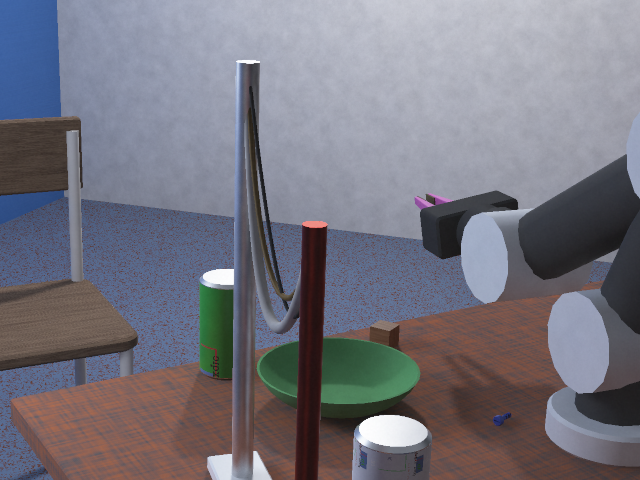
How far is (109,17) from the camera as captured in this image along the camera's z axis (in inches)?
185.35

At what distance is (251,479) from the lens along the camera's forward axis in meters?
1.017

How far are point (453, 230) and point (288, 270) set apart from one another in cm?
274.6

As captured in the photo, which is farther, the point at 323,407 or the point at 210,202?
the point at 210,202

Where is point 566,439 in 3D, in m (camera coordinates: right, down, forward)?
(0.260, 0.211, 1.115)

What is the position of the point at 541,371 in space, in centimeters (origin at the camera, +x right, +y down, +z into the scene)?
(27.8, 16.5, 132.6)

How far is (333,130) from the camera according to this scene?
4.530 meters

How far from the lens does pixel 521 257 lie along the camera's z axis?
3.943 ft

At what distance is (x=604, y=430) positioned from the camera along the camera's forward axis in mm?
1098

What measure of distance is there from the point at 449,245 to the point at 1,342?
3.733ft

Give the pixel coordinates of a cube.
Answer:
(385, 333)

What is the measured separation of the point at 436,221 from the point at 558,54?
3.011 metres

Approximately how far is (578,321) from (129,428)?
492 millimetres

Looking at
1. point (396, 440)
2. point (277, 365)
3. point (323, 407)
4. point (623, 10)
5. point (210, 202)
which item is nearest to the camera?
point (396, 440)

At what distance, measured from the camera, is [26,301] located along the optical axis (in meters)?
2.361

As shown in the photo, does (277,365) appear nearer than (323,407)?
No

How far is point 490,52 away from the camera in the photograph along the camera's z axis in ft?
13.913

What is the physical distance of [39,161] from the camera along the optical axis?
2.392 m
